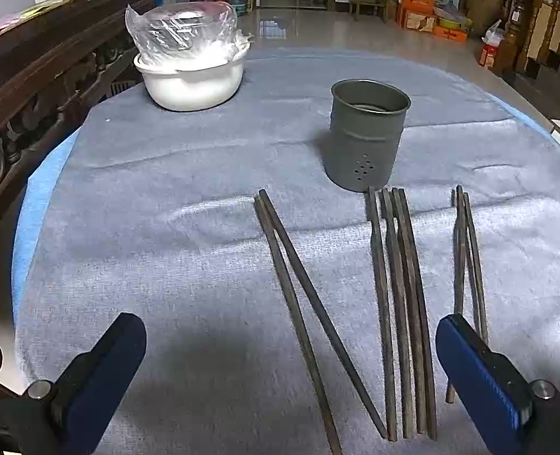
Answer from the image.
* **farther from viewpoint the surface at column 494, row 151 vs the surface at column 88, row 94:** the surface at column 88, row 94
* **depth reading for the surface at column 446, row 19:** 330.9 cm
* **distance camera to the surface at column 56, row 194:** 34.7 cm
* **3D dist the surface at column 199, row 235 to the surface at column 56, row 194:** 20.3 cm
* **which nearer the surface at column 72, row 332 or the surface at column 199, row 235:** the surface at column 72, row 332
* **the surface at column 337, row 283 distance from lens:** 28.2 cm
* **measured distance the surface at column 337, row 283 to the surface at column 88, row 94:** 56.5 cm
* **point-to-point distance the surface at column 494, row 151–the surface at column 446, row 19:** 417.1 cm
